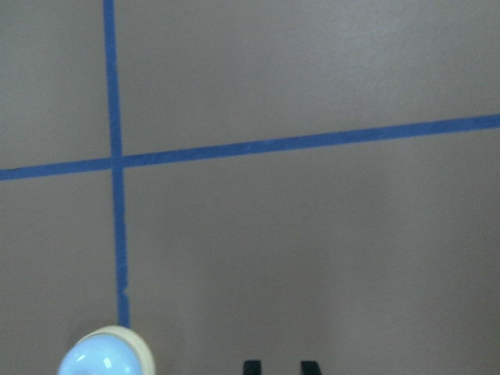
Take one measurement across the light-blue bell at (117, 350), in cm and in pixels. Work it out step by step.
Actual size ≈ 6.2 cm
Opposite edges: (69, 350), (149, 350)
Apparent size = 149 - 69 = 80 px
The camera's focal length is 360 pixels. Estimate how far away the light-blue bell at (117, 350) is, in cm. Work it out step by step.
Depth = focal length · actual size / apparent size = 360 · 6.2 / 80 = 27.9 cm
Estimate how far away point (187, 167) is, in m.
0.29
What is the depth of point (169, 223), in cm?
28.6
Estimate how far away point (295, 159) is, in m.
0.28
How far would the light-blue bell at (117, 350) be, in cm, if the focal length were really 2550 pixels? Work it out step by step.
Depth = focal length · actual size / apparent size = 2550 · 6.2 / 80 = 197.6 cm
